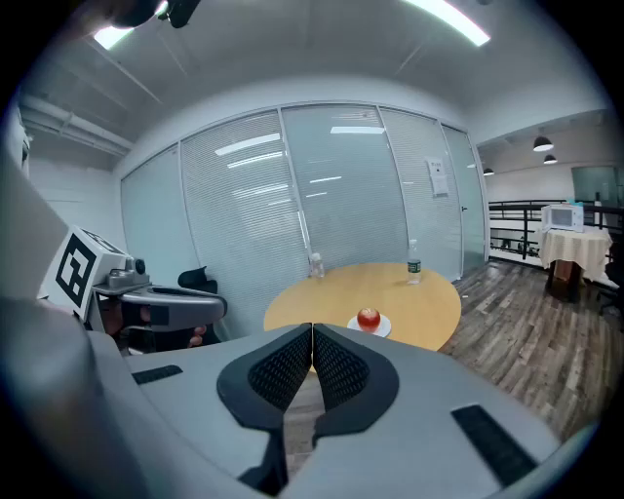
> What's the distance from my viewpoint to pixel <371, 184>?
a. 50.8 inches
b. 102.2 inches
a
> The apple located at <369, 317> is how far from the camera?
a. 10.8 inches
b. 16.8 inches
b
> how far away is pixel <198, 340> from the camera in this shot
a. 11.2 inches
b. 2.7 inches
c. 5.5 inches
c
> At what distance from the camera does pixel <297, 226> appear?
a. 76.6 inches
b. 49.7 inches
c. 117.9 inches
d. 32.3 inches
b
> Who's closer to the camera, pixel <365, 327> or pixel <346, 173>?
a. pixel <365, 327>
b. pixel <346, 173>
a
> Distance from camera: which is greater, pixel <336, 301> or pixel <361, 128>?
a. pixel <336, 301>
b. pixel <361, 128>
b
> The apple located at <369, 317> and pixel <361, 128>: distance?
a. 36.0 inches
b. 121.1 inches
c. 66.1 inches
c
